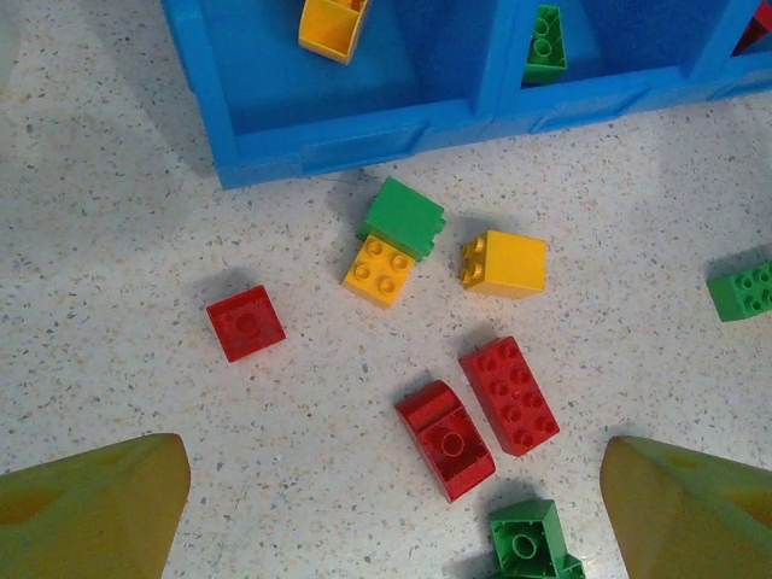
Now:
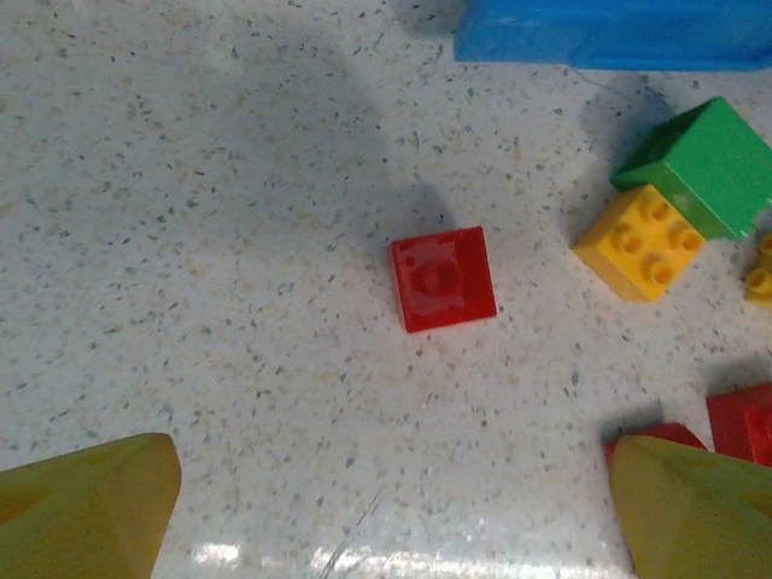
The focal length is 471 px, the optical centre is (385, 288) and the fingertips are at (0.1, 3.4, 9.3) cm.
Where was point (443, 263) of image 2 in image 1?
[244, 314]
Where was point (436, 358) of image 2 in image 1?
[265, 379]
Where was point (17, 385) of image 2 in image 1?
out of view
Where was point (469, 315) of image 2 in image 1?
[268, 343]
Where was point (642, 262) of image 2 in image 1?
[375, 282]
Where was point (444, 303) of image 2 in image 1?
[251, 339]
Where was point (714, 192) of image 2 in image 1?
[402, 231]
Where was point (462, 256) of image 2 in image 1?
[255, 306]
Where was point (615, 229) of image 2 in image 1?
[354, 266]
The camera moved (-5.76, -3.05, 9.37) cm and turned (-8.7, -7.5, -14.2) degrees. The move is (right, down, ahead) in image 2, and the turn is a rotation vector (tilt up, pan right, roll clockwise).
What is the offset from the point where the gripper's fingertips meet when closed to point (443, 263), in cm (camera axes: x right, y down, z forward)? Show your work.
Match in image 1: (244, 314)
Lens distortion: small
Corrected for the turn = (244, 314) rotated by (8.7, 7.5, 14.2) degrees = (314, 216)
Parallax in x = 314 - 443 = -129 px
Pixels from centre = 314 - 385 = -71 px
Depth = (focal length * move right - pixels from centre * move ahead) / parallax = (471 * (-5.76) - (-71) * 9.37) / (-129) = (-2712.96 - (-665.27)) / (-129) = -2047.69 / (-129) = 15.9 cm
Right of the camera = (x - centre x) * depth / focal length = (443 - 385) * 15.9 / 471 = 2.0 cm
Down from the camera = (y - centre y) * depth / focal length = (263 - 288) * 15.9 / 471 = -0.8 cm
From the fingertips = (right, down, depth) - fingertips = (2.0, -0.8, 15.9) - (0.1, 3.4, 9.3) = (1.9, -4.2, 6.6) cm
Would closing now pinch that exact spot? no
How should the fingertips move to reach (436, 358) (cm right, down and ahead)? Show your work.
Match in image 1: (265, 379)
Lens distortion: small
Corrected for the turn = (265, 379) rotated by (8.7, 7.5, 14.2) degrees = (320, 282)
Parallax in x = 320 - 436 = -116 px
Pixels from centre = 320 - 385 = -65 px
Depth = (focal length * move right - pixels from centre * move ahead) / parallax = (471 * (-5.76) - (-65) * 9.37) / (-116) = (-2712.96 - (-609.05)) / (-116) = -2103.91 / (-116) = 18.1 cm
Right of the camera = (x - centre x) * depth / focal length = (436 - 385) * 18.1 / 471 = 2.0 cm
Down from the camera = (y - centre y) * depth / focal length = (358 - 288) * 18.1 / 471 = 2.7 cm
From the fingertips = (right, down, depth) - fingertips = (2.0, 2.7, 18.1) - (0.1, 3.4, 9.3) = (1.9, -0.7, 8.8) cm
Would closing now pinch that exact spot? no
